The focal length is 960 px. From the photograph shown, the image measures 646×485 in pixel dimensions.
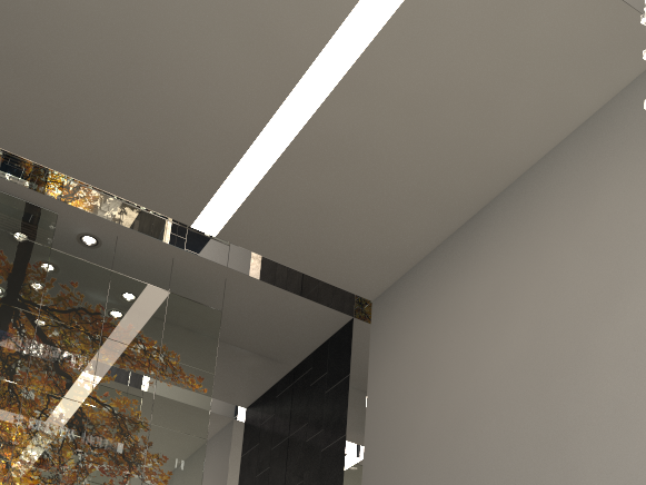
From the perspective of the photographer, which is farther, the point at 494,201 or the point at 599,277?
the point at 494,201

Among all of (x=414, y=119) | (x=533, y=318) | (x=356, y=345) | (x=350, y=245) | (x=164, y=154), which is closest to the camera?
(x=533, y=318)

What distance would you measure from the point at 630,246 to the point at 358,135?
2009 millimetres

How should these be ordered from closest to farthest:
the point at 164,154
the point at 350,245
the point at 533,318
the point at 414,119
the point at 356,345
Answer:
the point at 533,318, the point at 414,119, the point at 164,154, the point at 350,245, the point at 356,345

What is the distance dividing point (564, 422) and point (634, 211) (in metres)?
1.23

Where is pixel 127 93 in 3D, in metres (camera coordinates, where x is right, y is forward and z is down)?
(-1.21, 6.62, -0.87)

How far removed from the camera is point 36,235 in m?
7.42

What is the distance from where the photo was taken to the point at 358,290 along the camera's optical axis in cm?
811

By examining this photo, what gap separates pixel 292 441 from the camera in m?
8.64

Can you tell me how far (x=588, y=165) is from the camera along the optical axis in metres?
6.23

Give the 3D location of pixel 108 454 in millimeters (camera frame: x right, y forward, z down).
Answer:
(-1534, 6783, 1455)

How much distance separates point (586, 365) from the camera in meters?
5.46

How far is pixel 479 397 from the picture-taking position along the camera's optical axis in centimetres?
628

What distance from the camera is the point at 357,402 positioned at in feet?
25.6

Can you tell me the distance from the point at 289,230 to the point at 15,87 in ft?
6.76

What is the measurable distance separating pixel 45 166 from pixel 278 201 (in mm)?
1616

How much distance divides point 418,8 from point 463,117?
0.84 m

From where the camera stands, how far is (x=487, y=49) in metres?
6.09

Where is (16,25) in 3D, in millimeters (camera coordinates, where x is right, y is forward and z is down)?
(-1754, 6272, -1173)

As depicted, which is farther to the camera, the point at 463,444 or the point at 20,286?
the point at 20,286

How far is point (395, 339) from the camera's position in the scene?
7609 millimetres

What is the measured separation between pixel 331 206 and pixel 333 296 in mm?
1123

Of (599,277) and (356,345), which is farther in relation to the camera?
(356,345)
